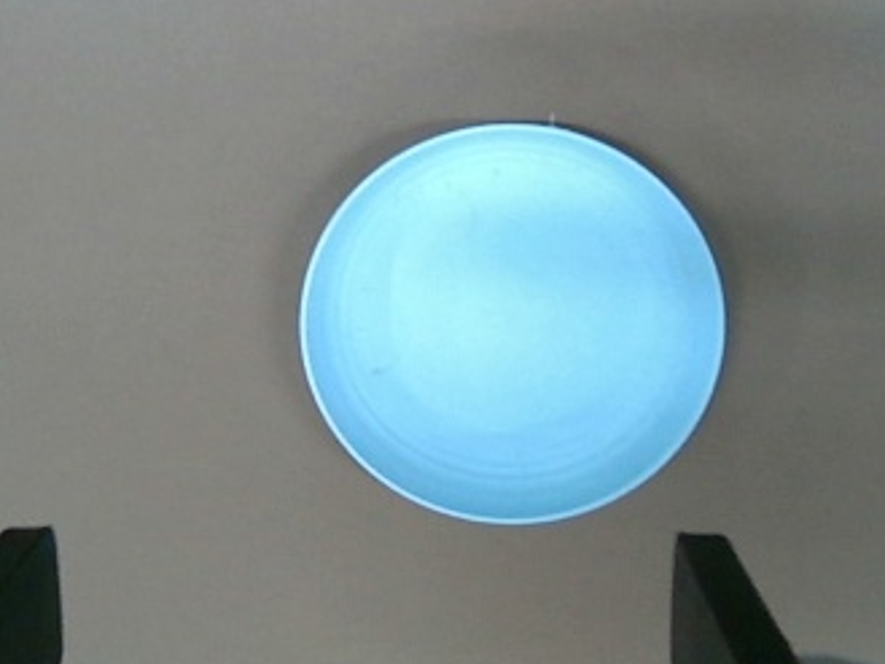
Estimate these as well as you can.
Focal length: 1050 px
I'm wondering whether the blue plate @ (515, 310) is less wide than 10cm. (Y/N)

N

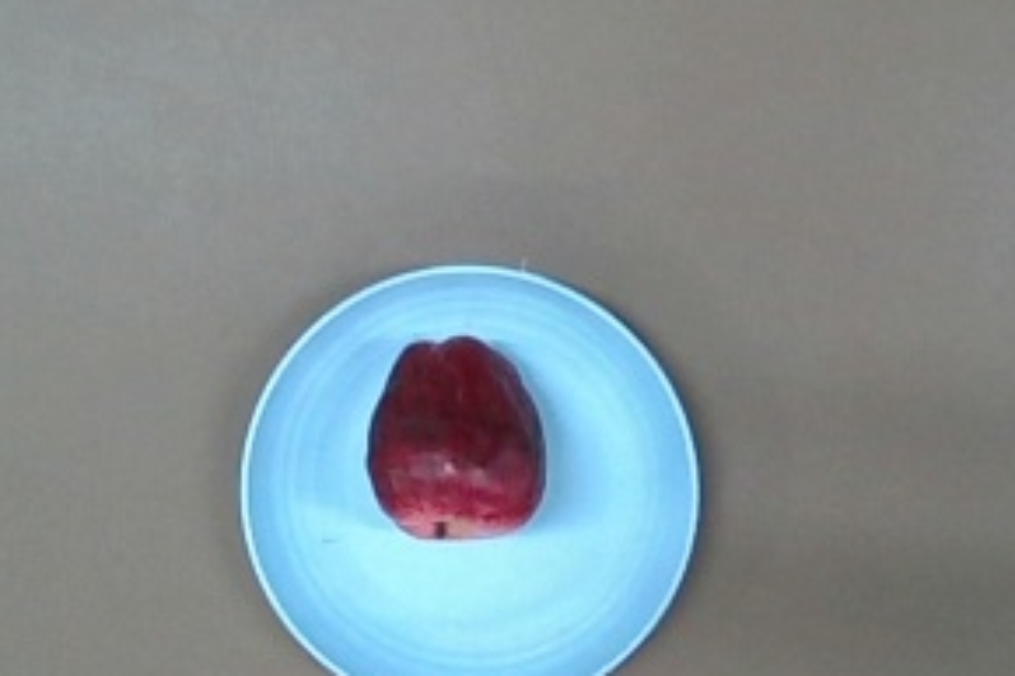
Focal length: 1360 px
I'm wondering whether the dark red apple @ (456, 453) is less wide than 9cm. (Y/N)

Y

